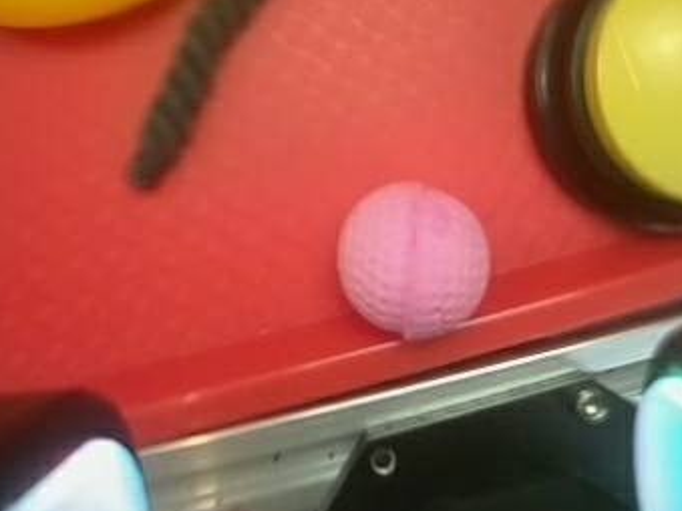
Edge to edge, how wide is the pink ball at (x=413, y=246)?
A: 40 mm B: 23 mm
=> A
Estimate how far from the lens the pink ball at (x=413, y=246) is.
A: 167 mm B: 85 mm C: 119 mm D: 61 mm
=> A
